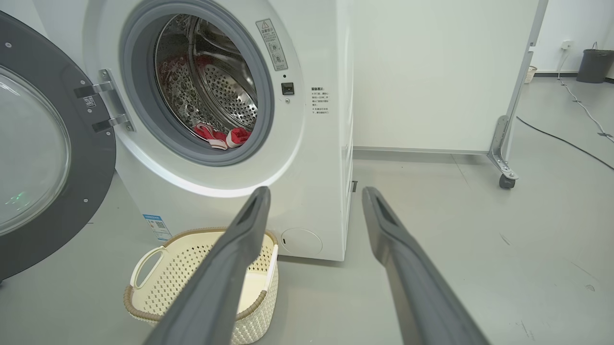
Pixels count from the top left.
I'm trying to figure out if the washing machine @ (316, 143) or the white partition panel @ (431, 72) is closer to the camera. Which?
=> washing machine
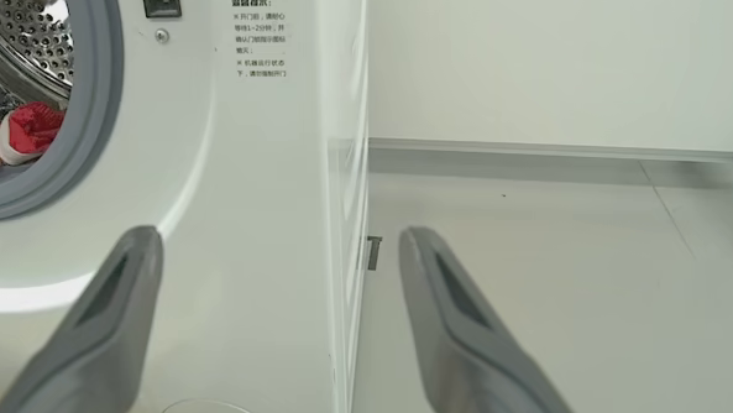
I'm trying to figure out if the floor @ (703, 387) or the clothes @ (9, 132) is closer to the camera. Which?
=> clothes
